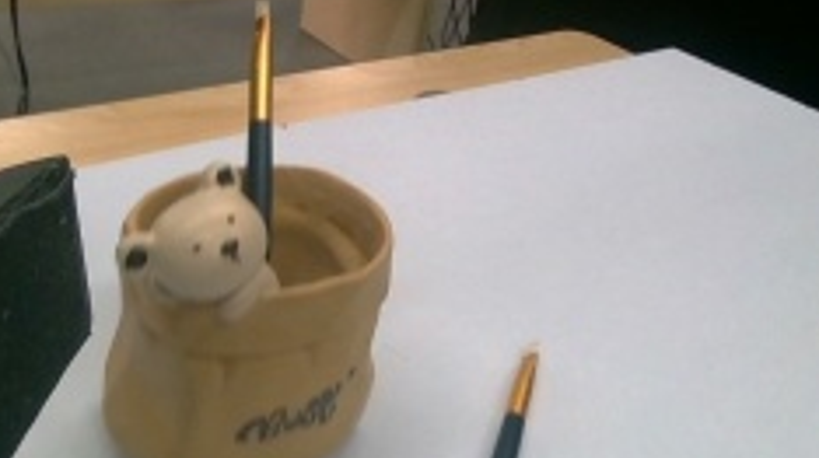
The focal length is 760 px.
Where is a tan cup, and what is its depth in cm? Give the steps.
Position in the image: (236, 396)
Opposite edges: (117, 442), (389, 251)
Size in pixels = √((389 - 117)² + (442 - 251)²) = 332 px
Real size ≈ 9.6 cm
Distance = focal length · real size / size in pixels = 760 · 9.6 / 332 = 22.0 cm
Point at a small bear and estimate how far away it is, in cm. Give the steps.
Position in the image: (197, 256)
Opposite edges: (167, 207), (250, 306)
Size in pixels = √((250 - 167)² + (306 - 207)²) = 129 px
Real size ≈ 3.2 cm
Distance = focal length · real size / size in pixels = 760 · 3.2 / 129 = 18.9 cm
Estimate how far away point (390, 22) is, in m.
2.075
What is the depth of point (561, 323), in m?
0.320
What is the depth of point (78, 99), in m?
1.901
